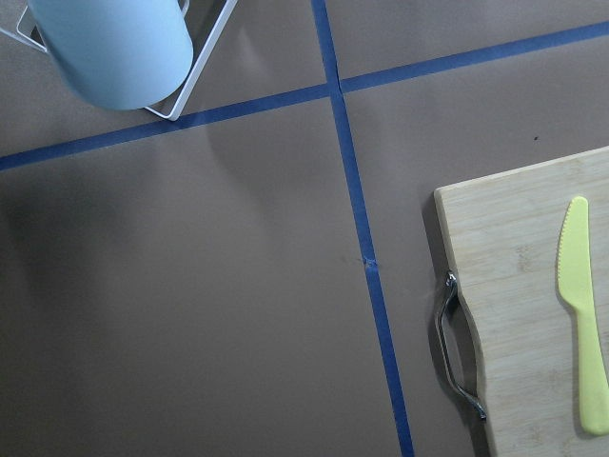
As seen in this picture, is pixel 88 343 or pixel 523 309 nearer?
pixel 523 309

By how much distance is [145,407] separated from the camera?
1.155ft

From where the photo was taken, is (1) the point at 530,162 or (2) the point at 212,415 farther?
(2) the point at 212,415

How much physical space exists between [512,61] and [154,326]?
334 millimetres

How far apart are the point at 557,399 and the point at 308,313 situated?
7.59 inches

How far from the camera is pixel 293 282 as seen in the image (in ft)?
1.116

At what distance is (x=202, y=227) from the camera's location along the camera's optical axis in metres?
0.340

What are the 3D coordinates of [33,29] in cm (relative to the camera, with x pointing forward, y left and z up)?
(33.2, 20.4, 15.2)

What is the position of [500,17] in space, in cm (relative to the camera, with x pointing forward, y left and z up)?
(31.9, -14.1, 15.4)

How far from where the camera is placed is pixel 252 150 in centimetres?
33.4

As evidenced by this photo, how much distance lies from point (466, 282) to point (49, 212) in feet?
1.052

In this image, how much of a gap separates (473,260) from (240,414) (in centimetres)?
21.4

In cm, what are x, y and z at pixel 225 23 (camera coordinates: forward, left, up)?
(32.8, 5.9, 15.4)

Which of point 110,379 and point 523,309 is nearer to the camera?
point 523,309

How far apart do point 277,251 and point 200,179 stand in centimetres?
8.1

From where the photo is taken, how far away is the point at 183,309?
0.345 metres

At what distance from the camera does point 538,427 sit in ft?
1.071

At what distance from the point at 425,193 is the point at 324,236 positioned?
82 mm

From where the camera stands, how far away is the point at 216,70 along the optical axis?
1.087 ft

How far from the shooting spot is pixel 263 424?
34.9 centimetres

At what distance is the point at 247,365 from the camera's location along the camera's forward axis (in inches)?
13.64
